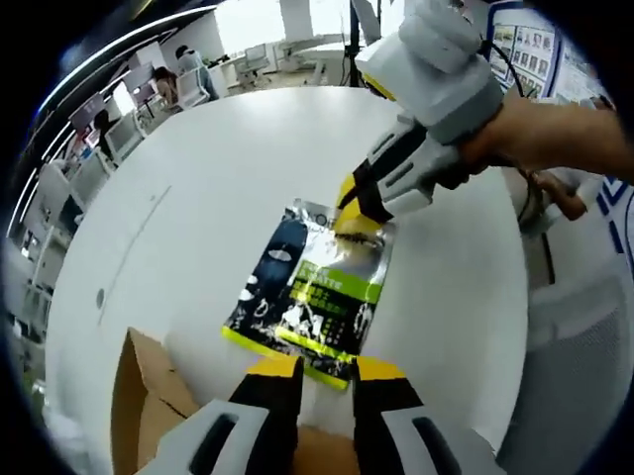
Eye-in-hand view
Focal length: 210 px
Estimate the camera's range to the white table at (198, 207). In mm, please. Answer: 249 millimeters
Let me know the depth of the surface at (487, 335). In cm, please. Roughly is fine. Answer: 15 centimeters
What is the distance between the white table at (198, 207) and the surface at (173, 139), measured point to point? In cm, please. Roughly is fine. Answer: 40 centimeters
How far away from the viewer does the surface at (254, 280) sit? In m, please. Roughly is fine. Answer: 0.19 meters
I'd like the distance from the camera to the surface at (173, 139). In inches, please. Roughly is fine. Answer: 16 inches
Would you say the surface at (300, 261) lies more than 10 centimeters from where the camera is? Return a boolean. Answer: True
